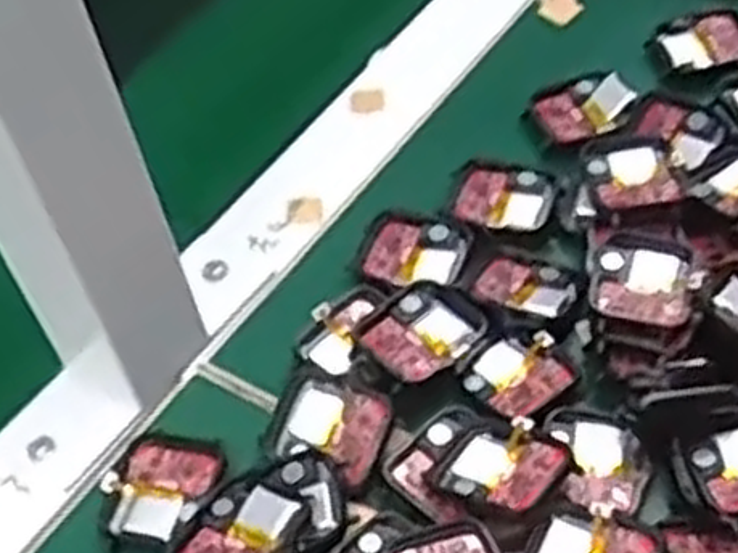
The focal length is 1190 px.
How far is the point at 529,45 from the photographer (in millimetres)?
557

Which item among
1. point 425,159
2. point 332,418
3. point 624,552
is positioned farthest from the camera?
point 425,159

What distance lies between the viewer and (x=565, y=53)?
1.801ft

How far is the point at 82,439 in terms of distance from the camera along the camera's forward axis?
43.3 centimetres

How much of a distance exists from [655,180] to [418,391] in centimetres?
12.3

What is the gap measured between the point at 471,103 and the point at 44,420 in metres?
0.225

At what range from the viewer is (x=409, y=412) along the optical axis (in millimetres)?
419

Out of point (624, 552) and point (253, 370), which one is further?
point (253, 370)

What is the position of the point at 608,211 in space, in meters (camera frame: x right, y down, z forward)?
(0.090, -0.024, 0.447)

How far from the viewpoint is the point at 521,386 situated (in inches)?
16.64

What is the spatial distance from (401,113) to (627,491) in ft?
0.688

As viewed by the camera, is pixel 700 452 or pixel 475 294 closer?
pixel 700 452

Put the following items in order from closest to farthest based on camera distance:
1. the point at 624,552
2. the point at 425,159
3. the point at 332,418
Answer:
the point at 624,552 → the point at 332,418 → the point at 425,159

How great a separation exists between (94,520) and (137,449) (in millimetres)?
29

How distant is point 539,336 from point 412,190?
9.3 centimetres

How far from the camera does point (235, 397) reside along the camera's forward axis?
17.45 inches

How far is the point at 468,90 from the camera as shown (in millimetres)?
536

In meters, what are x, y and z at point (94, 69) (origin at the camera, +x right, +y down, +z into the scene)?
(-0.079, -0.059, 0.364)

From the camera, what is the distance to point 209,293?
0.476 metres

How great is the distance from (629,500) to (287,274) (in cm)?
17.0

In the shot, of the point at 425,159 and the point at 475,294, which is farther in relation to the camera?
the point at 425,159

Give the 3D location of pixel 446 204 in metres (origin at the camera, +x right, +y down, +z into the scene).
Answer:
(0.031, -0.028, 0.485)

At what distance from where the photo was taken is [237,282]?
0.480 metres
